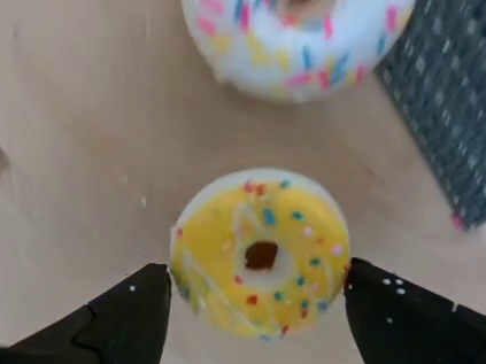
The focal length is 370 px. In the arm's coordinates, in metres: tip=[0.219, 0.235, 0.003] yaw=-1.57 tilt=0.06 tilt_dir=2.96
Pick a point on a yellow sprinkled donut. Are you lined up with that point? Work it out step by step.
Yellow sprinkled donut: at (261, 253)
Spot straight below the gripper: (257, 272)
Gap right in the picture ≈ 0.000 m
Gap up in the picture ≈ 0.012 m
Picture right, in the arm's axes = (cos(yaw), sin(yaw)) = (cos(-1.57), sin(-1.57)) = (0.001, -1.000)
Picture up, in the arm's axes = (-sin(yaw), cos(yaw)) = (1.000, 0.001)
Move = gap right × picture right + gap up × picture up = 0.000 × (0.001, -1.000) + 0.012 × (1.000, 0.001) = (0.012, 0.000) m
Goal = tip + move = (0.219, 0.235) + (0.012, 0.000) = (0.231, 0.235) m
Length of the move = √(0.012² + 0.000²) = 0.012 m
Lined up (within 0.02 m)? 0.012 < 0.02, so yes
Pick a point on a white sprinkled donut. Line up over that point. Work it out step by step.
White sprinkled donut: at (294, 41)
Spot straight below the gripper: (257, 272)
Gap right in the picture ≈ 0.004 m
Gap up in the picture ≈ 0.062 m
Picture right, in the arm's axes = (cos(yaw), sin(yaw)) = (cos(-1.57), sin(-1.57)) = (0.001, -1.000)
Picture up, in the arm's axes = (-sin(yaw), cos(yaw)) = (1.000, 0.001)
Move = gap right × picture right + gap up × picture up = 0.004 × (0.001, -1.000) + 0.062 × (1.000, 0.001) = (0.062, -0.004) m
Goal = tip + move = (0.219, 0.235) + (0.062, -0.004) = (0.281, 0.231) m
Length of the move = √(0.062² + (-0.004)²) = 0.062 m
Lined up to begin with (within 0.02 m)? 0.062 ≥ 0.02, so no
